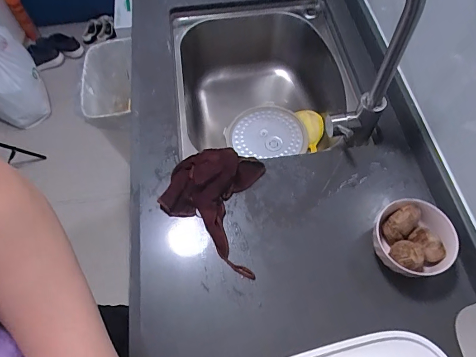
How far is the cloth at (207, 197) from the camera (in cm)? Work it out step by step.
Opposite edges: (232, 148), (232, 269)
True size ≈ 20.2 cm
Apparent size = 269 - 148 = 121 px
Focal length ≈ 350 px
Distance from the camera = focal length · true size / apparent size = 350 · 20.2 / 121 = 58.4 cm
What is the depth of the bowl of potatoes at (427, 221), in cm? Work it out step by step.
Opposite edges: (372, 238), (458, 238)
True size ≈ 13.0 cm
Apparent size = 458 - 372 = 86 px
Distance from the camera = focal length · true size / apparent size = 350 · 13.0 / 86 = 52.9 cm
